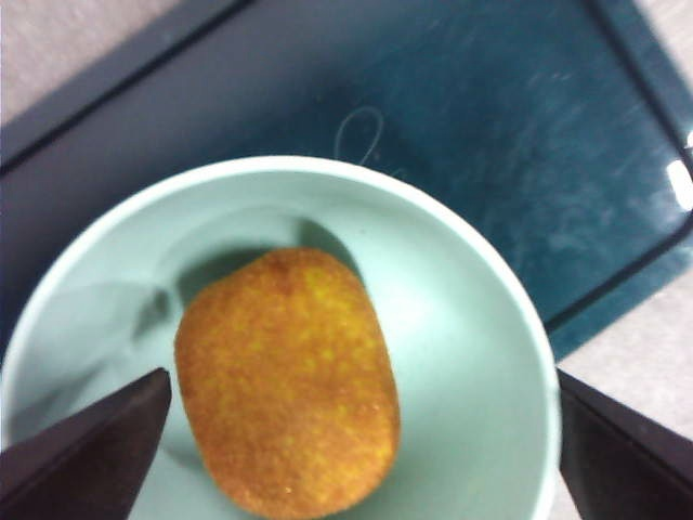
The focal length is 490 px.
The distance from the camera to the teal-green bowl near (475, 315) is 13.2cm.
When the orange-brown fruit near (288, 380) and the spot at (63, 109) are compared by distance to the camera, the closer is the orange-brown fruit near (288, 380).
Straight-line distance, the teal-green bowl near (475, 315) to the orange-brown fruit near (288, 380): 5.2cm.
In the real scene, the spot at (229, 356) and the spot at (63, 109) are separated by 10.3cm, point to point.
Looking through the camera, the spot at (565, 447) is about 10.8cm away.
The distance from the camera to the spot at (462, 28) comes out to 16.6cm.
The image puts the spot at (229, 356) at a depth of 12.2cm.
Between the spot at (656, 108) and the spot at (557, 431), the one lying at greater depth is the spot at (656, 108).
